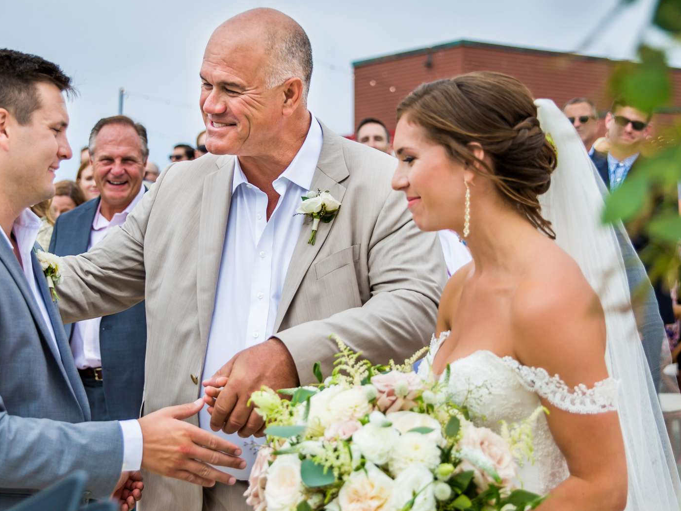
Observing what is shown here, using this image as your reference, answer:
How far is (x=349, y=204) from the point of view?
10.1 feet

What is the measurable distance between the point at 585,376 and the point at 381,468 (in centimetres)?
63

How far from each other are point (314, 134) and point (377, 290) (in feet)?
2.08

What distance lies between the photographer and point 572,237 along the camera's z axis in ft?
10.1

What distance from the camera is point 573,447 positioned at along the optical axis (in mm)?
2397

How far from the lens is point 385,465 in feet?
6.70

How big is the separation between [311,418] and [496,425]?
2.11ft

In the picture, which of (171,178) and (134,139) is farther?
(134,139)

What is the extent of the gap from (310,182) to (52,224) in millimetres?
3905

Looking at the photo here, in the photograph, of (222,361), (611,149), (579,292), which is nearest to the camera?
(611,149)

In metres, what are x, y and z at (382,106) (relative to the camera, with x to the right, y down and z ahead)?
(1.08, -3.92, 24.27)

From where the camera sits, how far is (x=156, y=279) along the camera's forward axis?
3167 mm

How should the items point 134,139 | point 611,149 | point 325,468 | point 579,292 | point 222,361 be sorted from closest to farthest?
point 611,149, point 325,468, point 579,292, point 222,361, point 134,139

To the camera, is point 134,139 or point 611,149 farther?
point 134,139

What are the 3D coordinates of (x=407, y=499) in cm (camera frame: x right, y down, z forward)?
(14, 52, 194)

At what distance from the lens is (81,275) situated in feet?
10.8

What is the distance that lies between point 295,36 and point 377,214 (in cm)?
73

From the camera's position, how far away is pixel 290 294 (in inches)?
116

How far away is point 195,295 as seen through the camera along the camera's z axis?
307cm

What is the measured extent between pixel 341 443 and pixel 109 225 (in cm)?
376

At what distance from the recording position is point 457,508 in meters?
2.03

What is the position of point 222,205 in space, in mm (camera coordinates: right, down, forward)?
(-412, -174, 3140)

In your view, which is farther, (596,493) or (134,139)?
(134,139)
